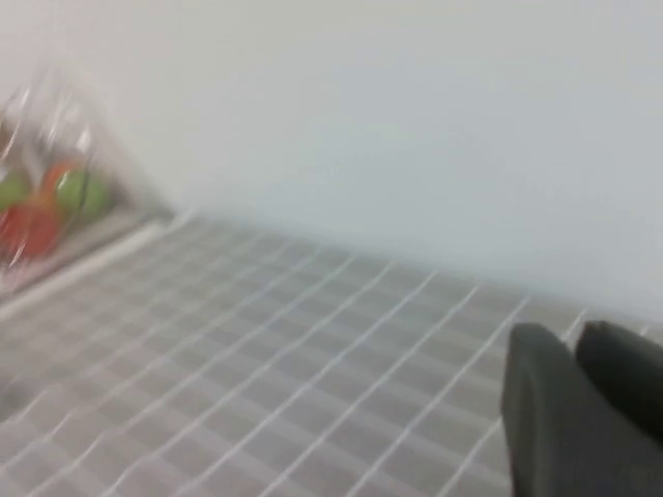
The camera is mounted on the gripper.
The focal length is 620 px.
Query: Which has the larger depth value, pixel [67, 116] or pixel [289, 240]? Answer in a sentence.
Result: Comparing pixel [289, 240] and pixel [67, 116], the more distant object is pixel [67, 116].
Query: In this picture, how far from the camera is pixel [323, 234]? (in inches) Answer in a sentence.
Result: The camera is separated from pixel [323, 234] by 27.9 in.
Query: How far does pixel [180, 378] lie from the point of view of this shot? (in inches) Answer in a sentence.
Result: From the lens, pixel [180, 378] is about 21.8 in away.
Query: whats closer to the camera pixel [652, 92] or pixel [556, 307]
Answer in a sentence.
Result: Between pixel [652, 92] and pixel [556, 307], the one more in the foreground is pixel [652, 92].
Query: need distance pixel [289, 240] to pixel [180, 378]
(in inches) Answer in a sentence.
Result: From pixel [289, 240] to pixel [180, 378] it is 10.4 in.
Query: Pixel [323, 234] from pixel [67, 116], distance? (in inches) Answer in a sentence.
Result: In the real scene, pixel [323, 234] and pixel [67, 116] are separated by 19.6 in, point to point.
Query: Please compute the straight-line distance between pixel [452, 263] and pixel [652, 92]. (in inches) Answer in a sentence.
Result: Going straight from pixel [452, 263] to pixel [652, 92] covers 9.6 in.
